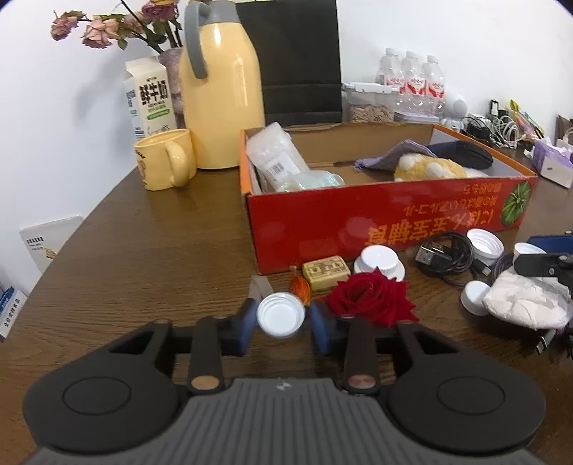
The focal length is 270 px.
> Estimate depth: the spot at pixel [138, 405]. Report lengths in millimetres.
46
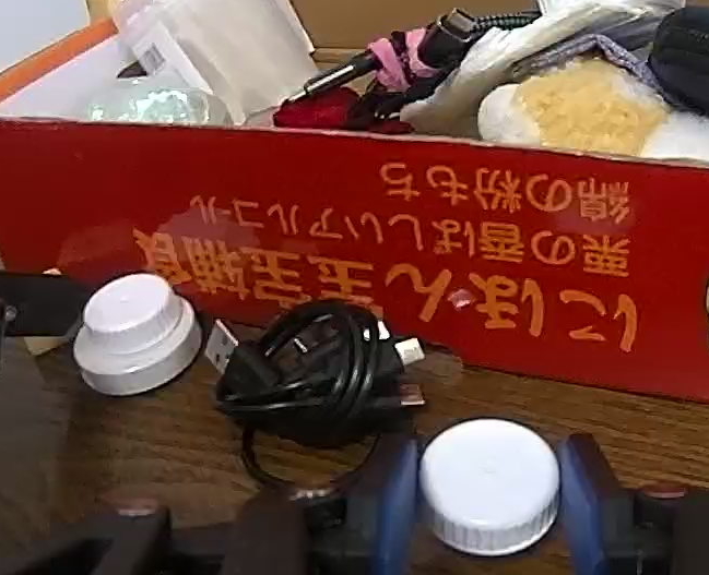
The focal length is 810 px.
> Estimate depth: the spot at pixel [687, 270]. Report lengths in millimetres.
171
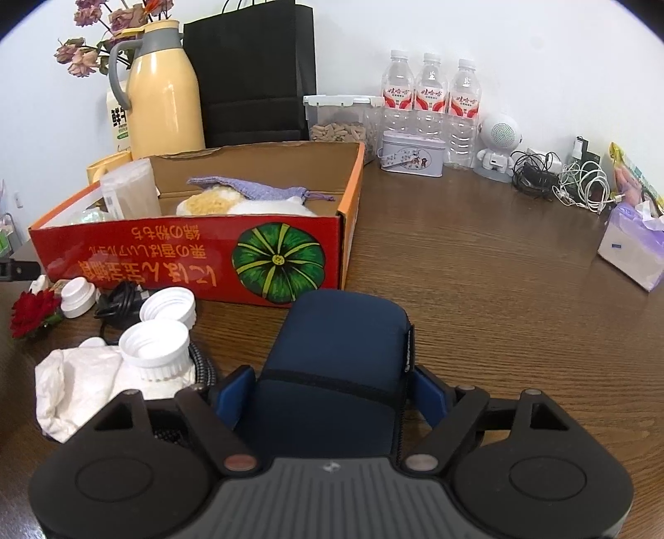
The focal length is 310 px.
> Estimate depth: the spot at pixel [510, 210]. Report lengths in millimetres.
380
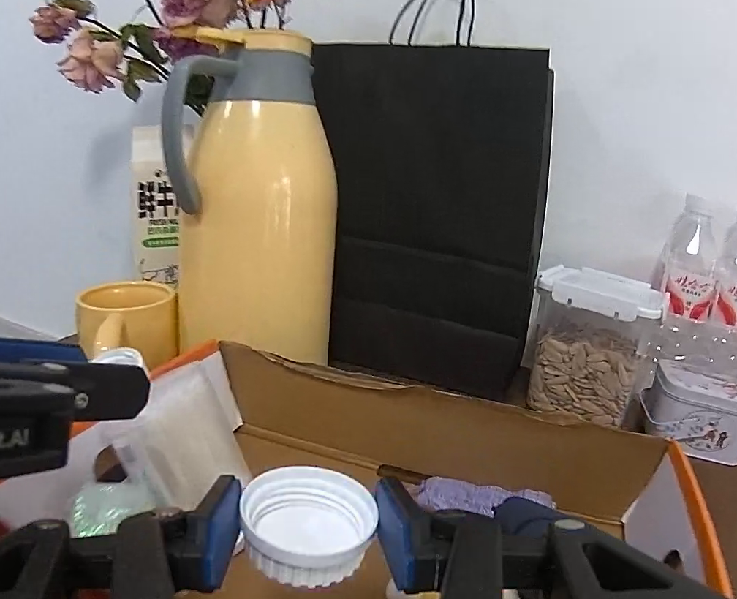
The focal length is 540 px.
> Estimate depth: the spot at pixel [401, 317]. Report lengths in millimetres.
536
